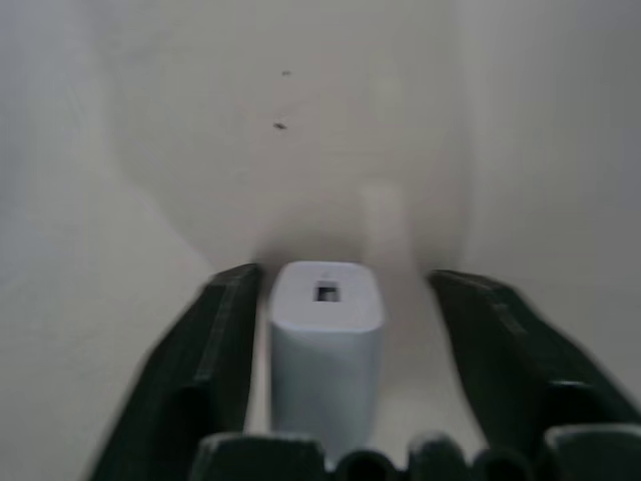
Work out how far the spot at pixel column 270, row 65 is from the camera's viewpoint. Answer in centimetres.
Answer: around 9.3 centimetres
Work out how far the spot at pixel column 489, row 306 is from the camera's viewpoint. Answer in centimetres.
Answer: around 7.6 centimetres
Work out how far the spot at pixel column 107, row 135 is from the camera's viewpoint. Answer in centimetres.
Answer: around 10.0 centimetres
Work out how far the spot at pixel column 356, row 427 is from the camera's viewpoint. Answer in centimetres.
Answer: around 8.6 centimetres
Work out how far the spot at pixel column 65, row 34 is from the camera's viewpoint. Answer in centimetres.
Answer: around 9.3 centimetres
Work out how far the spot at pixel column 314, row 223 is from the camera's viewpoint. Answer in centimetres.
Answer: around 10.5 centimetres
